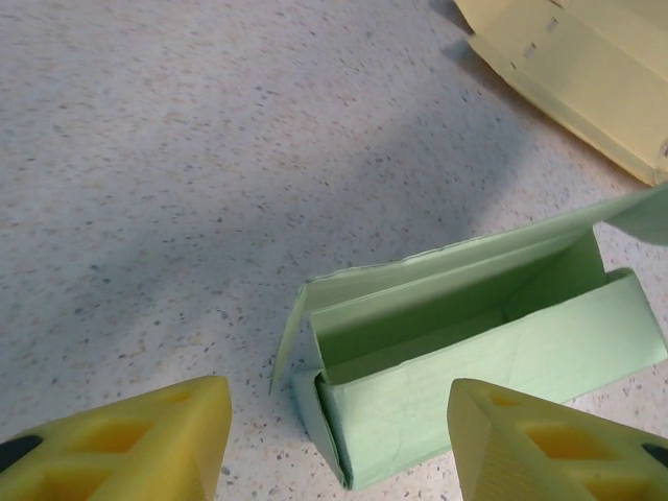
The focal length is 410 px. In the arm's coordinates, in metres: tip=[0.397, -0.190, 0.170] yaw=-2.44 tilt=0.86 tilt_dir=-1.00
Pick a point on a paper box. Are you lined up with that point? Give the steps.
Paper box: at (374, 404)
Going straight down, the gripper lands at: (318, 402)
Offset right in the picture ≈ 0.019 m
Offset up in the picture ≈ -0.001 m
Picture right, in the arm's axes = (cos(yaw), sin(yaw)) = (cos(-2.44), sin(-2.44)) = (-0.764, -0.645)
Picture up, in the arm's axes = (-sin(yaw), cos(yaw)) = (0.645, -0.764)
Move = offset right × picture right + offset up × picture up = 0.019 × (-0.764, -0.645) + (-0.001) × (0.645, -0.764) = (-0.015, -0.011) m
Goal = tip + move = (0.397, -0.190) + (-0.015, -0.011) = (0.382, -0.201) m
Length of the move = √((-0.015)² + (-0.011)²) = 0.019 m
Lined up (within 0.02 m)? 0.019 < 0.02, so yes
